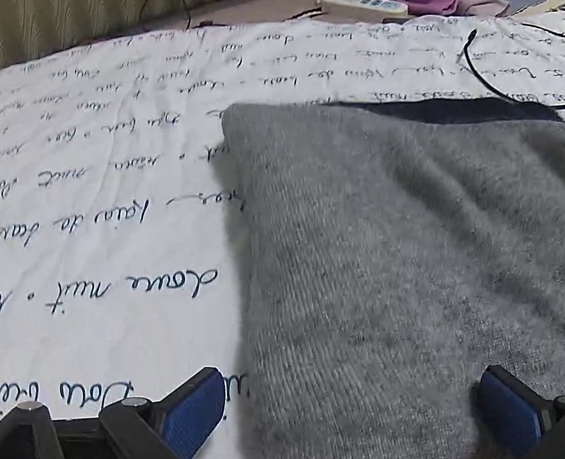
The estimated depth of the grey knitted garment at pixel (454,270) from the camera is 0.184 m.
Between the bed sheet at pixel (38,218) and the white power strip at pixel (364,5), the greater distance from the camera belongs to the white power strip.
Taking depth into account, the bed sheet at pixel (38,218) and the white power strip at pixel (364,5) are 0.773 m apart.
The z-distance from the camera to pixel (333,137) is 0.270 m.
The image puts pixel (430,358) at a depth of 0.145 m.
